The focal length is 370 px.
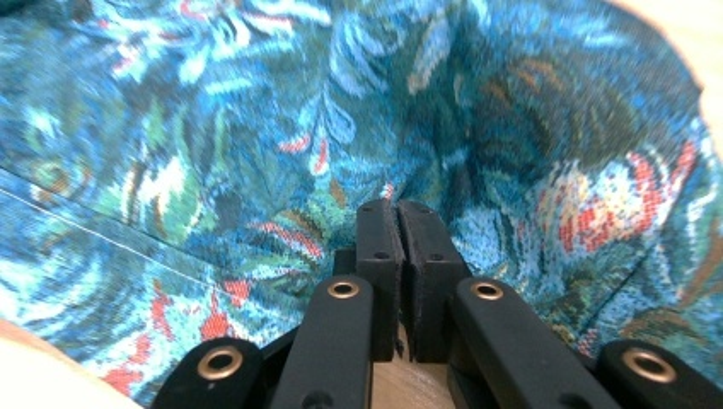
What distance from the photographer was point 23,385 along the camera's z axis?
10.7 cm

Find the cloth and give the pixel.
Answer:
(256,128)
